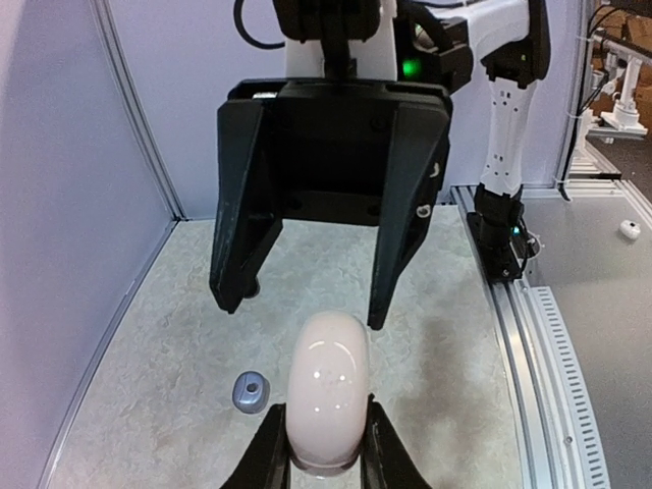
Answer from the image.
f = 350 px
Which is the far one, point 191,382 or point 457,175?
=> point 457,175
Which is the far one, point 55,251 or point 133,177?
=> point 133,177
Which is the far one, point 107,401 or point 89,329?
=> point 89,329
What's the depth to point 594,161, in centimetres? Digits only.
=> 82.0
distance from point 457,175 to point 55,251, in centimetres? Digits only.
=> 88.6
